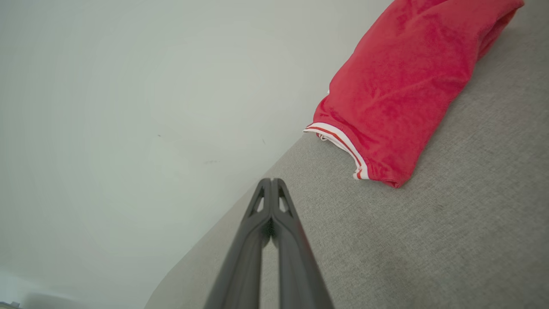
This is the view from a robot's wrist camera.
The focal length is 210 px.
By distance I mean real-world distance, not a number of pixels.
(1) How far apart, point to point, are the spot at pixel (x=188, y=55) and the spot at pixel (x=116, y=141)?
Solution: Looks like 21.2 centimetres.
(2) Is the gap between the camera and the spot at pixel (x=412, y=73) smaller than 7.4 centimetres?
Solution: Nope.
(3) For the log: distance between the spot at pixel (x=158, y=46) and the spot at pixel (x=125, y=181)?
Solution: ~26.7 centimetres
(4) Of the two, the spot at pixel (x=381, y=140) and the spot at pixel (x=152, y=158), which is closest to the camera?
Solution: The spot at pixel (x=381, y=140) is in front.
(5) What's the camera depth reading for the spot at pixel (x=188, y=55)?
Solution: Roughly 38.9 centimetres.
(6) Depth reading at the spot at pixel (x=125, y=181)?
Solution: Maybe 41.8 centimetres.
